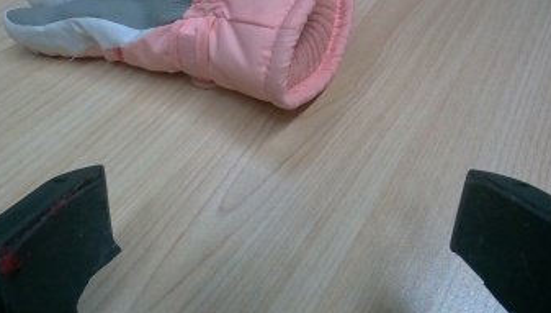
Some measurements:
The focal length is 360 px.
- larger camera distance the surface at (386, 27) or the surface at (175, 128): the surface at (386, 27)
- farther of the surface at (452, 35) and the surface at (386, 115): the surface at (452, 35)
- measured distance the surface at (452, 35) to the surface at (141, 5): 0.168m
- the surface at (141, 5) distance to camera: 0.177m
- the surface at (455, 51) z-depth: 0.196m
